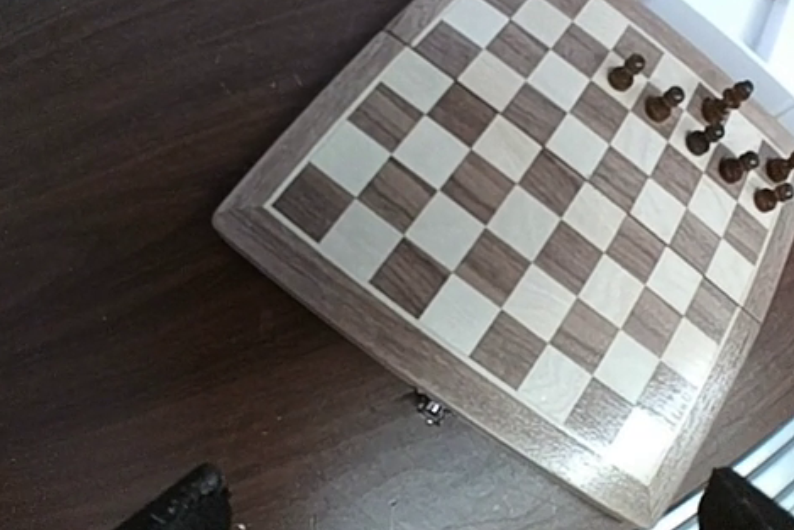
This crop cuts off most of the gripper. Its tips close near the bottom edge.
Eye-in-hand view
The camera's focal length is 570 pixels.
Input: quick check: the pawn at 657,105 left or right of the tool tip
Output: Compared with the jaws, the pawn at 657,105 is off to the right.
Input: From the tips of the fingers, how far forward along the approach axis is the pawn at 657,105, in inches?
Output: The remaining forward travel before the fingers are even with the pawn at 657,105 is 10.3 in.
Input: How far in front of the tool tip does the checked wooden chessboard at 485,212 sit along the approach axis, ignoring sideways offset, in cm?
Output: The forward offset of the checked wooden chessboard at 485,212 from the gripper's fingertips along the tool axis is 20.6 cm.
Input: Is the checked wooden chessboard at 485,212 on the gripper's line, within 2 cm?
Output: No.
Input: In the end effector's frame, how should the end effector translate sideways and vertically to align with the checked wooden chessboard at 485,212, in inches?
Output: Aligning the claw with the checked wooden chessboard at 485,212 in the tool frame takes 0.3 in to the right and 1.4 in down.
